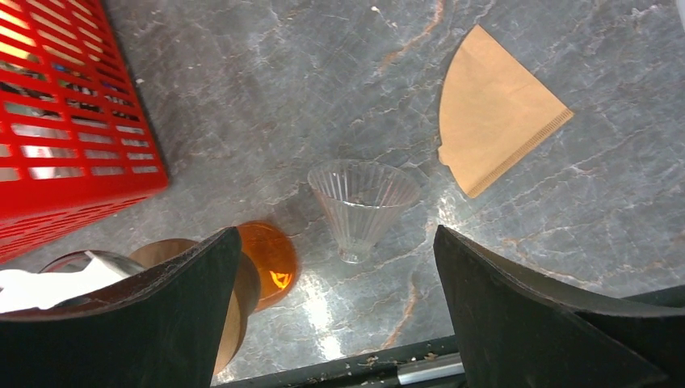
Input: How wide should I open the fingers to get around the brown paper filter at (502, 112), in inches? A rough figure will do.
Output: 4
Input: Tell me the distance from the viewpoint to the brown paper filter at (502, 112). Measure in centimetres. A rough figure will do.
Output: 31
